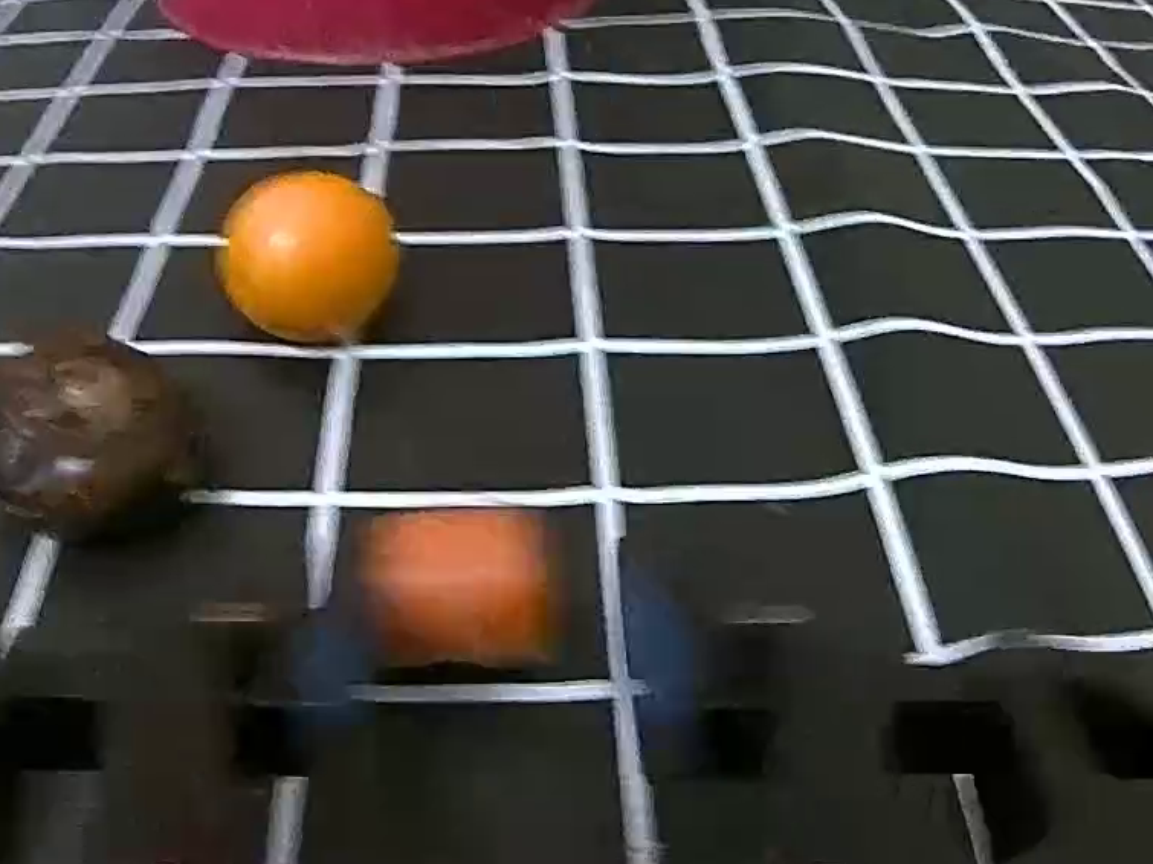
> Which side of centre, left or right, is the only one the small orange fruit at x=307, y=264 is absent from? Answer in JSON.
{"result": "right"}
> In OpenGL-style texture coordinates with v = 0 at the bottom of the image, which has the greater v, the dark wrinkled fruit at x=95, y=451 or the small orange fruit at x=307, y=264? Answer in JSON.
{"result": "the small orange fruit"}
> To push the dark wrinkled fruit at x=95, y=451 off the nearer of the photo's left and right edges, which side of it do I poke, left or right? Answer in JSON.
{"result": "right"}
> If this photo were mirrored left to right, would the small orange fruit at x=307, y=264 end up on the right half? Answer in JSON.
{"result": "yes"}
